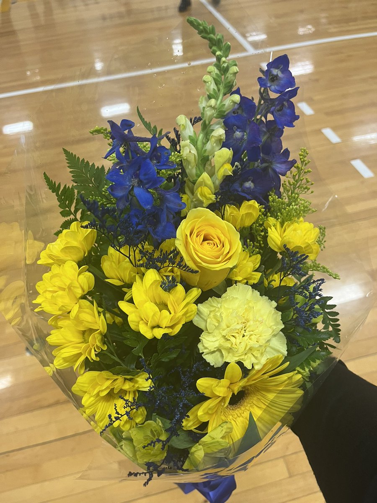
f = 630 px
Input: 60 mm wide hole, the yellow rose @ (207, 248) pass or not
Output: yes
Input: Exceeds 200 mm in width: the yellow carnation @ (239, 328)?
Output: no
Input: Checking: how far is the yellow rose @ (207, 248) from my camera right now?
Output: about 471 mm
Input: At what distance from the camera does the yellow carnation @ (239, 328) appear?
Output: about 484 mm
